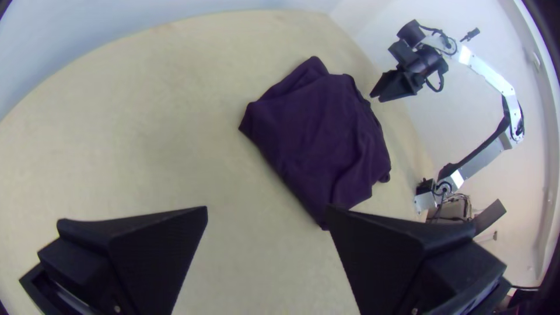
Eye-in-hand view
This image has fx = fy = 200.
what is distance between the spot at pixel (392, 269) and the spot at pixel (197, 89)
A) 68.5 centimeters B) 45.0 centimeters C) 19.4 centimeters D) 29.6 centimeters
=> D
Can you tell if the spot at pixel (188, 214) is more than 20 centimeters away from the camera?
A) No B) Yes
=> A
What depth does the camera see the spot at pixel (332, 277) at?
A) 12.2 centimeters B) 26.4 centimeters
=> B
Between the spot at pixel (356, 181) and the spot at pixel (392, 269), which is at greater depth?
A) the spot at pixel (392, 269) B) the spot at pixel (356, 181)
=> B
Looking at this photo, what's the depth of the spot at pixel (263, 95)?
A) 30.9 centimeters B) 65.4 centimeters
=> A
